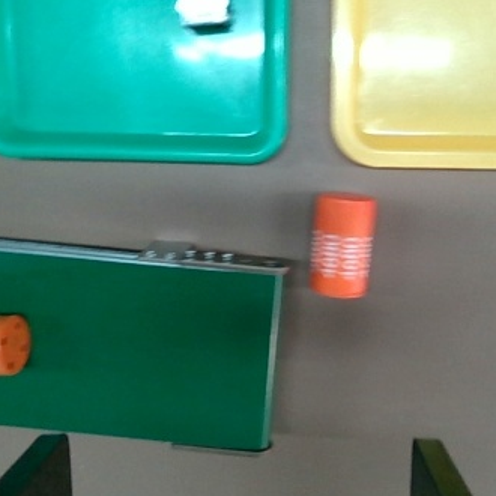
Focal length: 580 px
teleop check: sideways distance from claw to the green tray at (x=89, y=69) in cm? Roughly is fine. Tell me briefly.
It comes to 15 centimeters left.

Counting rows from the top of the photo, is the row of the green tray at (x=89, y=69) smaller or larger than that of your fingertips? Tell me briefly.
The row number is smaller for the green tray at (x=89, y=69).

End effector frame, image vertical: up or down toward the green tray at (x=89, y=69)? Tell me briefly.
In the picture, up.

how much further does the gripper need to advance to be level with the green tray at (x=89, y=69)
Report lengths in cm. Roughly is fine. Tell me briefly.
About 34 centimeters, forward only.

